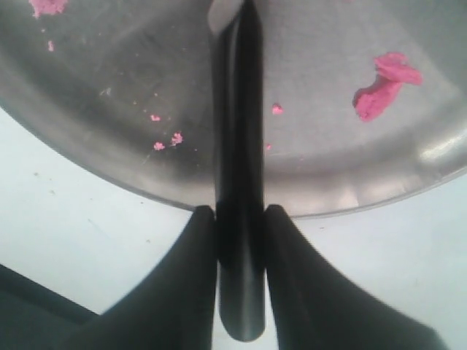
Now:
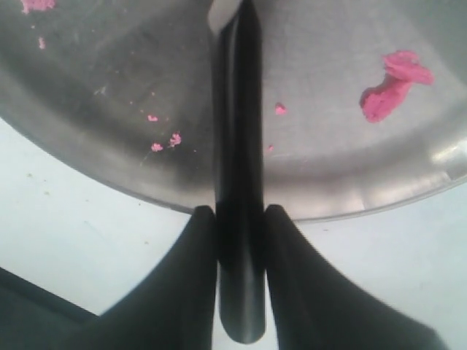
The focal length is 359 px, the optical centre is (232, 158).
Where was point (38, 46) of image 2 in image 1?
[47, 48]
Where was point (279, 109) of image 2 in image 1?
[276, 109]
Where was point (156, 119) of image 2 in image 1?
[158, 118]
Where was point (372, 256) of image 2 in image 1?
[367, 253]
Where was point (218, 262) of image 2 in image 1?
on the gripper
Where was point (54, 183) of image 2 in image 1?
[59, 182]
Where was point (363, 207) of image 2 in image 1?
[357, 204]
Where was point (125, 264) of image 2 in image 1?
[127, 262]
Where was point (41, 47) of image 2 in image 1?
[50, 50]
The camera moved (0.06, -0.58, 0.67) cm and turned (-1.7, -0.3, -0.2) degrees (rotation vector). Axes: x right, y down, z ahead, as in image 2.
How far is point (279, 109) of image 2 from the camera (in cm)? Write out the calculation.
In image 1: (276, 109)
Lens distortion: small
With the camera's turn undone = (276, 109) rotated by (1.7, 0.3, 0.2) degrees = (278, 98)
Disparity in y = 98 - 109 = -11 px
Pixels from centre = 98 - 158 = -60 px
Depth = (focal length × move down - pixels from centre × move ahead) / disparity = (359 × (-0.58) - (-60) × 0.67) / (-11) = (-208.22 - (-40.2)) / (-11) = -168.02 / (-11) = 15.3 cm
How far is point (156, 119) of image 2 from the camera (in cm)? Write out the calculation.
In image 1: (158, 118)
Lens distortion: small
With the camera's turn undone = (158, 118) rotated by (1.7, 0.3, 0.2) degrees = (160, 107)
Disparity in y = 107 - 119 = -12 px
Pixels from centre = 107 - 158 = -51 px
Depth = (focal length × move down - pixels from centre × move ahead) / disparity = (359 × (-0.58) - (-51) × 0.67) / (-12) = (-208.22 - (-34.17)) / (-12) = -174.05 / (-12) = 14.5 cm
